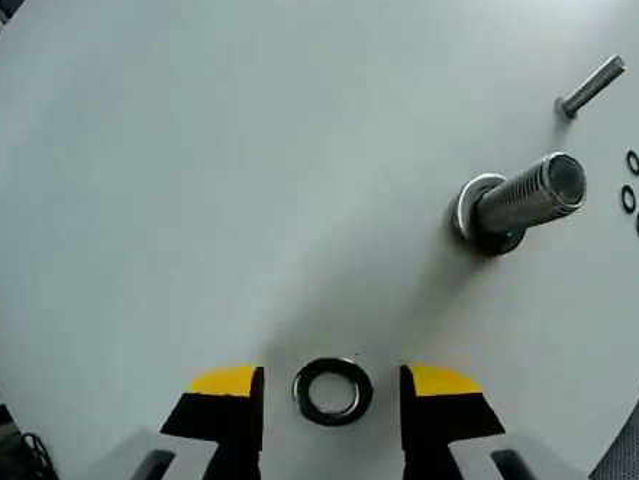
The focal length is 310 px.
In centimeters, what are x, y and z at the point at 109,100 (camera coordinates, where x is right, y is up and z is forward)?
(-15.2, 9.8, 16.6)

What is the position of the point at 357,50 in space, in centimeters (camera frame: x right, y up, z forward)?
(2.1, 10.8, 15.1)

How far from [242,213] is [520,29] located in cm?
22.6

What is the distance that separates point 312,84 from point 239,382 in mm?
144

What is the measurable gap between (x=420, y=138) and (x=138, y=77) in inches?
7.47

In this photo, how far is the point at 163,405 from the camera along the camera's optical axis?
13.7 centimetres

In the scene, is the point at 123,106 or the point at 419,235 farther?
the point at 123,106

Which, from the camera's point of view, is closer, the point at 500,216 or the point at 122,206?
the point at 500,216

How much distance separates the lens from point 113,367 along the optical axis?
5.60 inches

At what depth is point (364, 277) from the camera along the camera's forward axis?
0.136 metres

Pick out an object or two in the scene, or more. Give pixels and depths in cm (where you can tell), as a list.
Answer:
- washer [333, 393]: 13.1 cm
- threaded stud [526, 202]: 8.3 cm
- white tabletop [207, 141]: 15.2 cm
- loose bolt [591, 87]

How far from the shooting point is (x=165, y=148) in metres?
0.154

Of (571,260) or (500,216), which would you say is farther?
(571,260)

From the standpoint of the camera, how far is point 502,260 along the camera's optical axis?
13.1cm

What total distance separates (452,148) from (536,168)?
6.8cm

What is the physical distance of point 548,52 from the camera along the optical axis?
0.141m

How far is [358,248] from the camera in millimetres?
138

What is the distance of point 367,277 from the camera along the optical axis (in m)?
0.136
